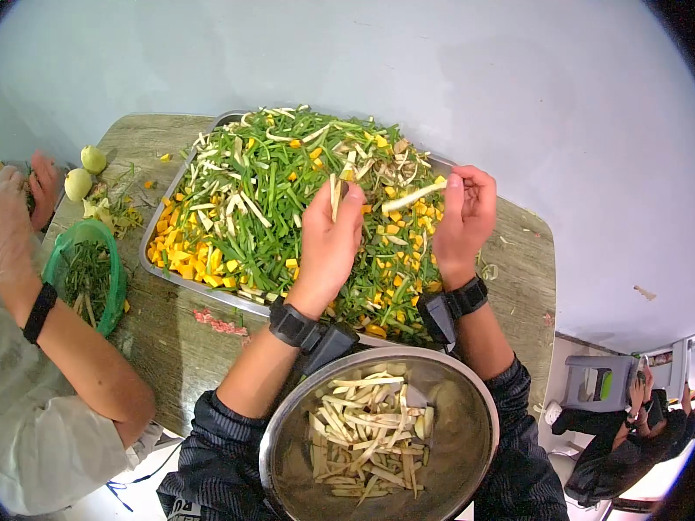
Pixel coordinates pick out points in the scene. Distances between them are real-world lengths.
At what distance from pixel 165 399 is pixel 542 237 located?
2.527 ft

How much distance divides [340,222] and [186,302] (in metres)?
0.276

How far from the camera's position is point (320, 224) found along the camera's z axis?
26.3 centimetres

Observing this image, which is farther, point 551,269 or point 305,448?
point 551,269

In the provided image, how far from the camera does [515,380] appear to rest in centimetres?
27.9

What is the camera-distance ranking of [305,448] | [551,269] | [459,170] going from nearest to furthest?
[459,170] < [305,448] < [551,269]

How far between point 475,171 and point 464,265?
107 millimetres

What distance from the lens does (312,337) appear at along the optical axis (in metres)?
0.272

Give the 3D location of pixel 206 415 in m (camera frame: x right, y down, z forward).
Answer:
(-0.155, 0.176, 0.232)

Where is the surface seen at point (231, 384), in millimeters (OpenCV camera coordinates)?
(-126, 137, 250)

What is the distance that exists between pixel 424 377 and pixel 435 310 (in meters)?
0.111

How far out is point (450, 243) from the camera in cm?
28.1

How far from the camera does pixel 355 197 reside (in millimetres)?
263

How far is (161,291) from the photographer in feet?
1.146

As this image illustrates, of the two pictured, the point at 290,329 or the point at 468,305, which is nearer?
the point at 290,329

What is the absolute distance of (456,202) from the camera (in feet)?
0.859

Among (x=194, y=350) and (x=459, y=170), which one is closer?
(x=459, y=170)

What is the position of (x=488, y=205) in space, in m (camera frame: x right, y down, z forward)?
(0.152, -0.059, 0.255)

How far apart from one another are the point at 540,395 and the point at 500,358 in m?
0.221

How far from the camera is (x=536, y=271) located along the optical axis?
1.441ft

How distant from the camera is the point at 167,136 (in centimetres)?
45.4

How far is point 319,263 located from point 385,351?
111 mm

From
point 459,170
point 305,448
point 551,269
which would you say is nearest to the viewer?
point 459,170
